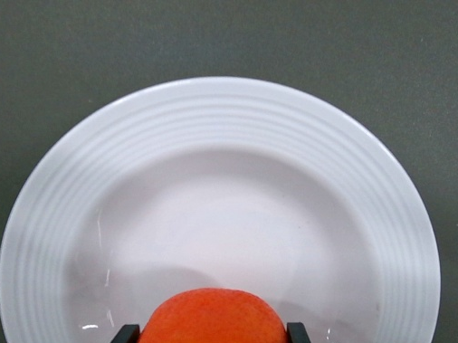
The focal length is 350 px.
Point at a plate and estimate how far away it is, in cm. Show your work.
Position in the image: (208, 181)
Endpoints: (3, 235), (430, 227)
Apparent size = sqrt((430 - 3)**2 + (235 - 227)**2) = 427 px
True size ~ 20.7 cm
Distance = focal length * true size / apparent size = 350 * 20.7 / 427 = 17.0 cm
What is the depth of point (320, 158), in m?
0.167
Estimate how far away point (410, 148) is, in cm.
19.7
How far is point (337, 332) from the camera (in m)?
0.201
